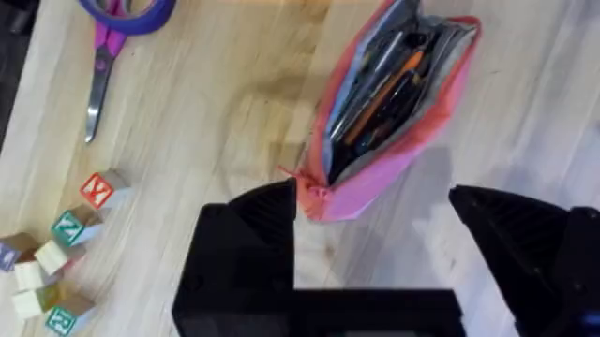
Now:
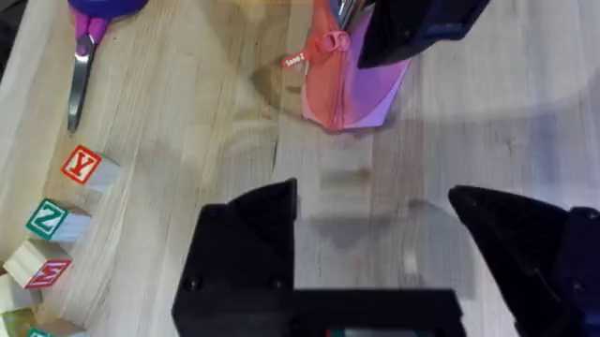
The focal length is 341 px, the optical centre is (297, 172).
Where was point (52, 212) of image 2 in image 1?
[71, 223]
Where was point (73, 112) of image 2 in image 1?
[91, 125]
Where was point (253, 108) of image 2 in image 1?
[251, 166]
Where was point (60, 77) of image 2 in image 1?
[79, 80]
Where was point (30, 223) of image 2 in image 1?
[54, 227]
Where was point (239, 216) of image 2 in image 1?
on the gripper
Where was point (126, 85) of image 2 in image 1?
[140, 109]
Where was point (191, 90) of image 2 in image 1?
[199, 132]
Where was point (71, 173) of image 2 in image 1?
[88, 196]
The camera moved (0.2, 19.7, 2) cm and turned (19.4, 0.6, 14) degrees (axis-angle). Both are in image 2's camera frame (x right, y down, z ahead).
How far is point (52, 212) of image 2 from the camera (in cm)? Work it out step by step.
In image 1: (71, 223)
Lens distortion: small
Without the rotation = (71, 223) rotated by (-19.4, -0.6, -14) degrees = (68, 419)
Parallax in y = 419 - 212 = 207 px
Pixels from centre = 419 - 172 = 247 px
Depth = (focal length × move down - pixels from centre × move ahead) / parallax = (341 × 19.7 - 247 × 2) / 207 = (6717.7 - 494) / 207 = 6223.7 / 207 = 30.1 cm
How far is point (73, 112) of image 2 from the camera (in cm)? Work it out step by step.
In image 1: (91, 125)
Lens distortion: small
Without the rotation = (91, 125) rotated by (-19.4, -0.6, -14) degrees = (87, 295)
Parallax in y = 295 - 112 = 183 px
Pixels from centre = 295 - 172 = 123 px
Depth = (focal length × move down - pixels from centre × move ahead) / parallax = (341 × 19.7 - 123 × 2) / 183 = (6717.7 - 246) / 183 = 6471.7 / 183 = 35.4 cm
